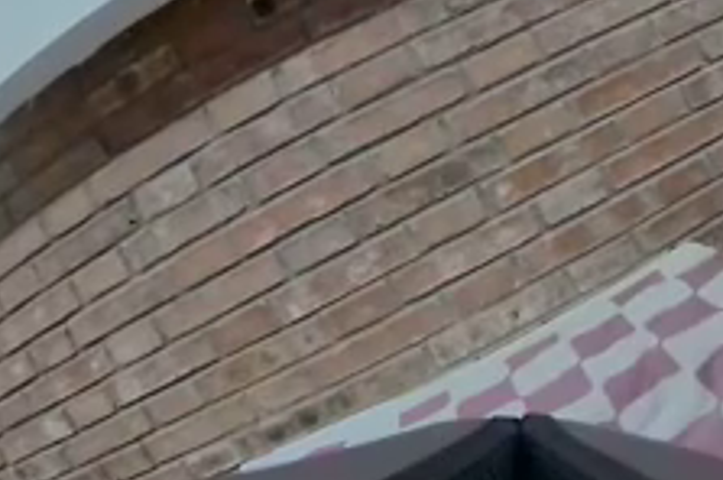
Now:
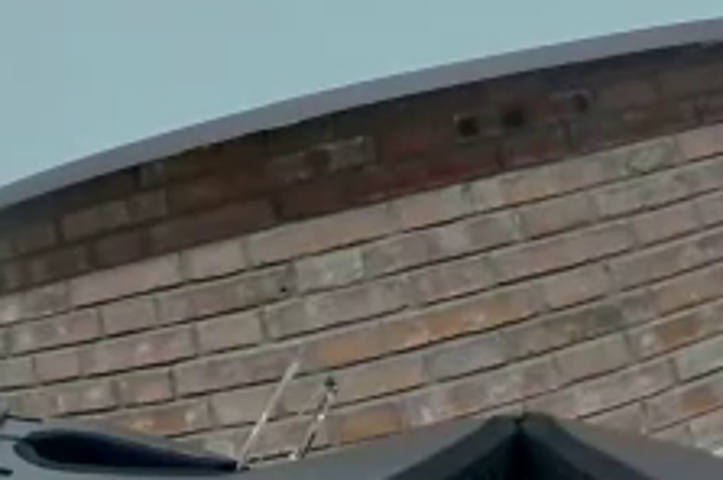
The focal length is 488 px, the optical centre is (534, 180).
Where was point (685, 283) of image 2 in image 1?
[535, 122]
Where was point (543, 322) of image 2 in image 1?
[385, 193]
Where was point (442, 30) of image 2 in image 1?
out of view
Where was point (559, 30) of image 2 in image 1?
out of view
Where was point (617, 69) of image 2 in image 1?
out of view
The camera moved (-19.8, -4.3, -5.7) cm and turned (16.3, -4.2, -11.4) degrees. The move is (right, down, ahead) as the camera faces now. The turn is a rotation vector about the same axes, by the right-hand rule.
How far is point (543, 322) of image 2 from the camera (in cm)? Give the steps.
Match in image 1: (385, 193)
Lens distortion: small
Without the rotation = (385, 193) rotated by (-16.3, 4.2, 11.4) degrees = (404, 307)
Shift in x = 404 - 543 = -139 px
Pixels from centre = 404 - 534 = -130 px
Depth = (focal length * move right - pixels from centre * move ahead) / shift = (488 * (-19.8) - (-130) * (-5.7)) / (-139) = (-9662.4 - 741) / (-139) = -10403.4 / (-139) = 74.8 cm
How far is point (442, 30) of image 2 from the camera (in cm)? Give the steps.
Match in image 1: out of view, so can't triangulate
Estimated depth: about 65.7 cm
